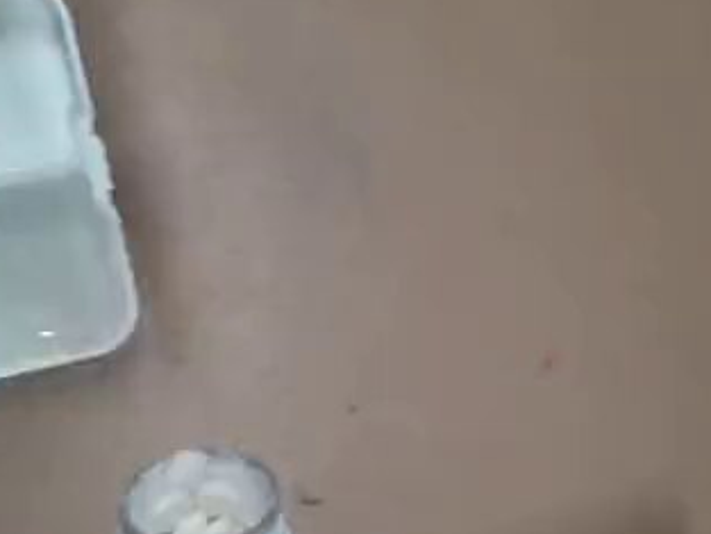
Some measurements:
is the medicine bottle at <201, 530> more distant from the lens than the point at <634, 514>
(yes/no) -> No
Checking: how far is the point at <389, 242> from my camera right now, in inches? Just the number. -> 12
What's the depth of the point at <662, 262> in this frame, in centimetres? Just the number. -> 35
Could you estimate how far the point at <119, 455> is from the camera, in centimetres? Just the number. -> 29
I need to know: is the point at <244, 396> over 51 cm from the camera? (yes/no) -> No
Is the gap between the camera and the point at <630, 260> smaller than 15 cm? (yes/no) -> No
